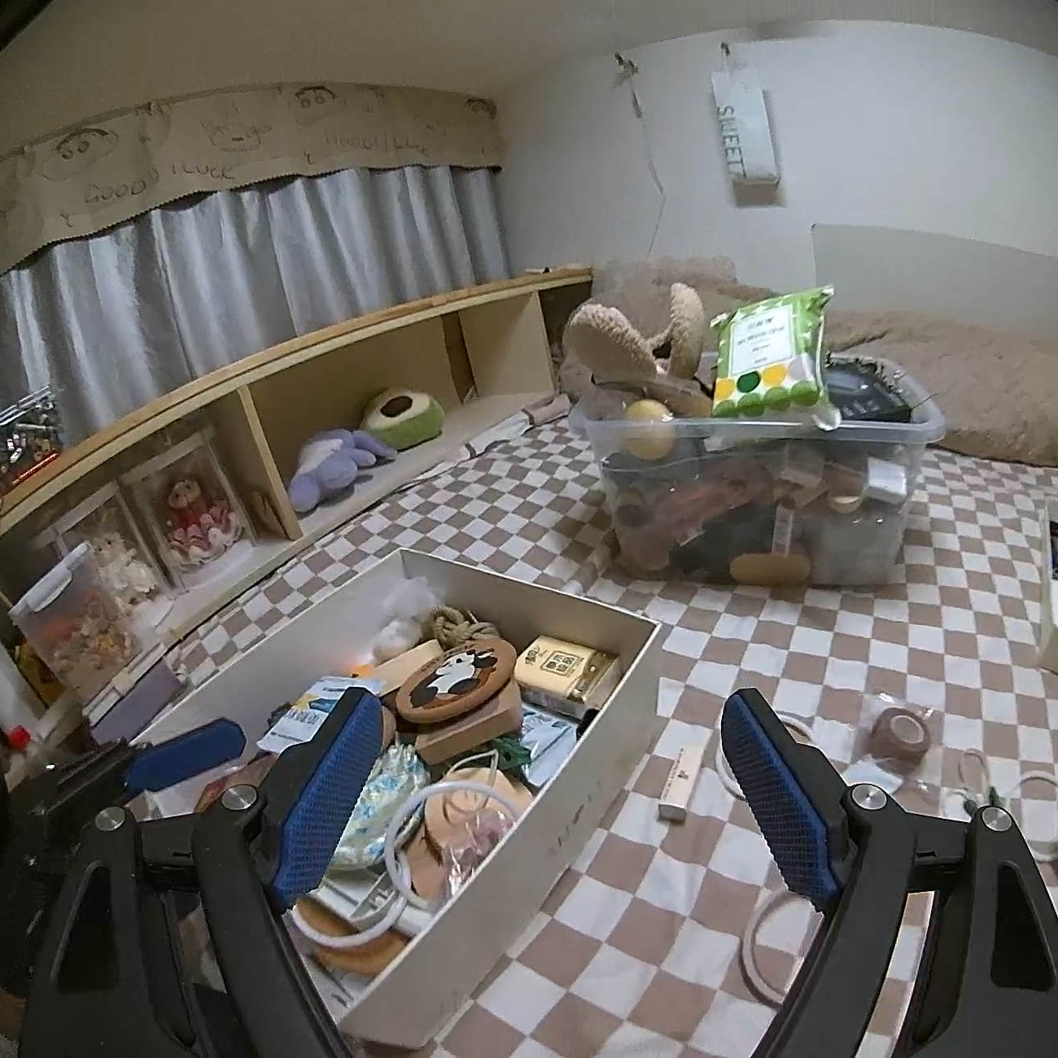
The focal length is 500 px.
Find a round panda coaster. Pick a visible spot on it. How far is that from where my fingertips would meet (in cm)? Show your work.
Where the fingertips would meet: pixel (559, 698), depth ≈ 12.9 cm
Round panda coaster: pixel (452, 684), depth ≈ 33.6 cm
Ahead = object depth − fingertip depth = 33.6 − 12.9 = 20.7 cm
Right of the fingertips ≈ -7.2 cm
Down from the fingertips ≈ 5.0 cm
Total distance = √(ahead² + right² + down²) = √(20.7² + (-7.2)² + 5.0²) = 22.5 cm
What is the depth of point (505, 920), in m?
0.226
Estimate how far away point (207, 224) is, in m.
0.626
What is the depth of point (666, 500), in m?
0.509
